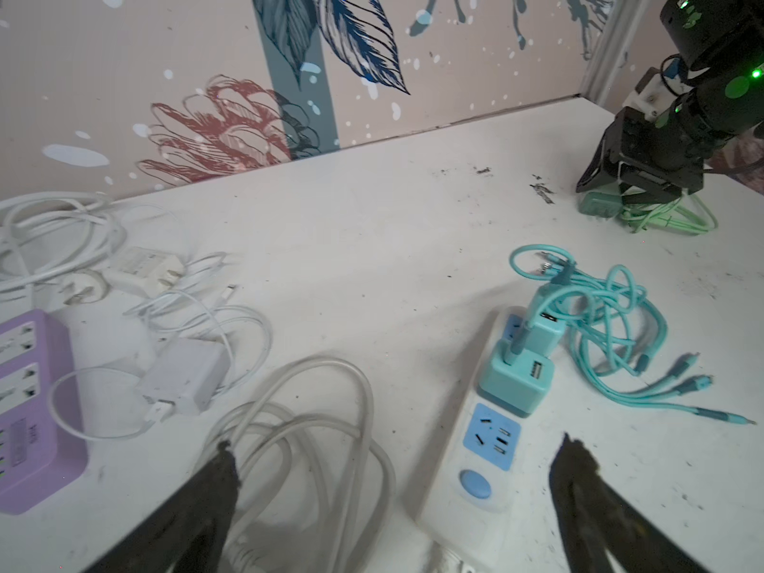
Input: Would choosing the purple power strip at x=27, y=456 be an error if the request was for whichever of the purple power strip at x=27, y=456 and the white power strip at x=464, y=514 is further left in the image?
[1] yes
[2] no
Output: [2]
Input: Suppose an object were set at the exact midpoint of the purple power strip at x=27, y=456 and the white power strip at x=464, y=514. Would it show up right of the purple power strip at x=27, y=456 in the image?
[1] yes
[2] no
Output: [1]
